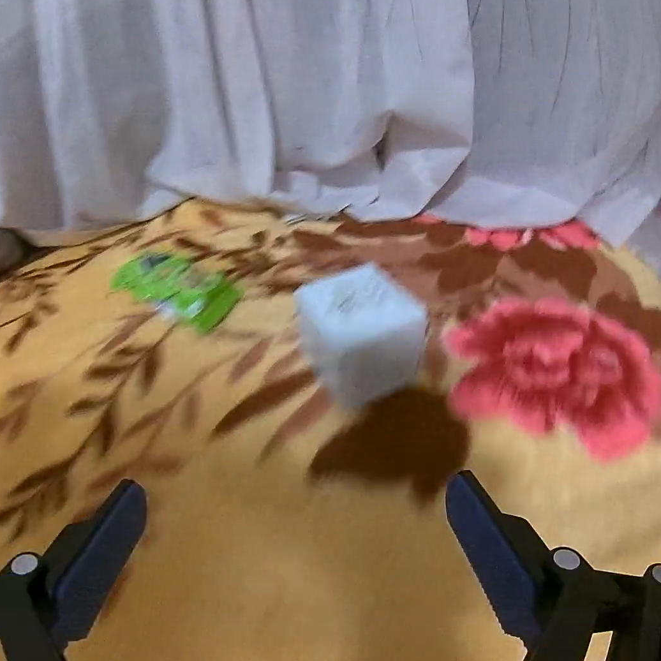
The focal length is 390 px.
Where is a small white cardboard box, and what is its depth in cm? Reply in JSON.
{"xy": [360, 335], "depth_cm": 22.3}
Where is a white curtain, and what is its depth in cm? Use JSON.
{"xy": [293, 79], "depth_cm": 34.3}
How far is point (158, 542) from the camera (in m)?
0.21
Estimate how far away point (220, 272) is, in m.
0.41
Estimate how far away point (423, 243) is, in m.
0.40
